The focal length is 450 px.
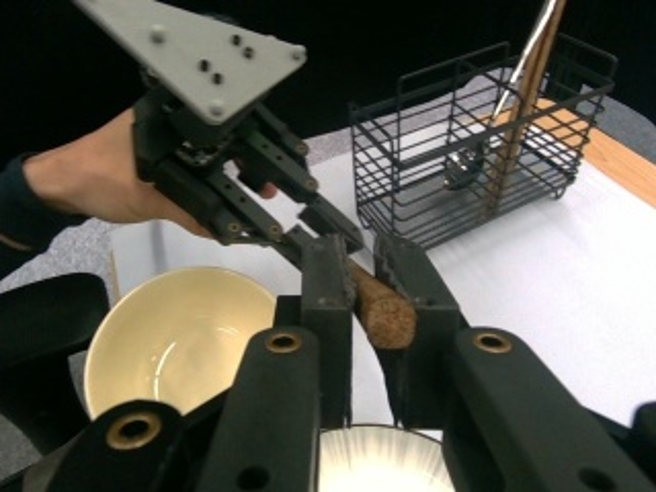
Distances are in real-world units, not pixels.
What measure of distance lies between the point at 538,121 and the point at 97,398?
0.549 m

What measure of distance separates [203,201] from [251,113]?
63 mm

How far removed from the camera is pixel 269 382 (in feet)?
0.199

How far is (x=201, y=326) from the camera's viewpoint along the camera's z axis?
31.5 centimetres

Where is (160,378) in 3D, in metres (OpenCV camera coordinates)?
(-0.114, 0.090, 0.300)

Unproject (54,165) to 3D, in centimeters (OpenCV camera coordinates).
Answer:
(-15.6, -4.6, 24.9)

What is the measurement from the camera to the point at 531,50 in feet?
1.283

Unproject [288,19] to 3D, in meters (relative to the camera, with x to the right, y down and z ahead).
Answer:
(-0.096, -0.542, 1.058)

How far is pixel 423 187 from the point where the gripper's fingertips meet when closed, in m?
0.386

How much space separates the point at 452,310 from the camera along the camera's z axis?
0.076m

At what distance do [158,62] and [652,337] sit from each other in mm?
391

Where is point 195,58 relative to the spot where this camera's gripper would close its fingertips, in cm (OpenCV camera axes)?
(-6.3, -8.7, 7.8)

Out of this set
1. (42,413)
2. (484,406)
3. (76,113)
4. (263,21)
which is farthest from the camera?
(263,21)

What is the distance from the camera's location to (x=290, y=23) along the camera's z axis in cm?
106.4

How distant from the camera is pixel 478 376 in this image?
62 mm

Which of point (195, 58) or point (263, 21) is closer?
point (195, 58)

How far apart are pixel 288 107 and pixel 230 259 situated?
875 millimetres

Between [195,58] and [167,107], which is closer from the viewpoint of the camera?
[195,58]

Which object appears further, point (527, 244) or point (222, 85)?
point (527, 244)

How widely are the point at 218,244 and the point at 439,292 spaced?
39.5 cm

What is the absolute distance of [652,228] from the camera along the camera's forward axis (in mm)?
422

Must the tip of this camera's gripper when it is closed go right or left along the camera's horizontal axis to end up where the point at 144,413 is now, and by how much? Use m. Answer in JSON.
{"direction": "left", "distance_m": 0.030}

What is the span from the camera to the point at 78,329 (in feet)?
1.316

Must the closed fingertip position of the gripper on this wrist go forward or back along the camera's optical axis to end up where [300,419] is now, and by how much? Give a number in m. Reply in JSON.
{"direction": "back", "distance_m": 0.058}

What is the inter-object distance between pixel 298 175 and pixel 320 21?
0.984 meters

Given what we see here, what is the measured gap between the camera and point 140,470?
0.048m

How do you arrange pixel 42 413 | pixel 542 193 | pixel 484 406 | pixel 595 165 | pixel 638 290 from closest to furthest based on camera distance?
pixel 484 406
pixel 638 290
pixel 542 193
pixel 42 413
pixel 595 165
